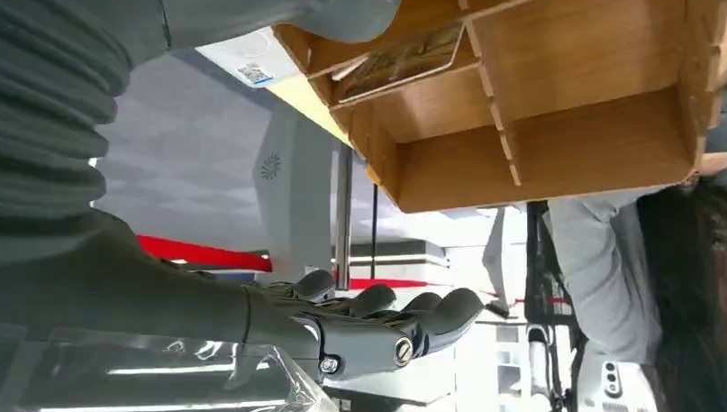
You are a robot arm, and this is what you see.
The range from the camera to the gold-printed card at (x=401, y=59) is 0.181 meters.
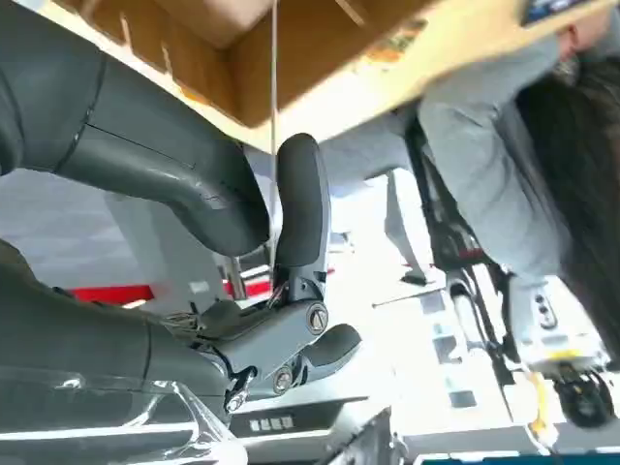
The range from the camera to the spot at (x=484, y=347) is 1.829 meters.
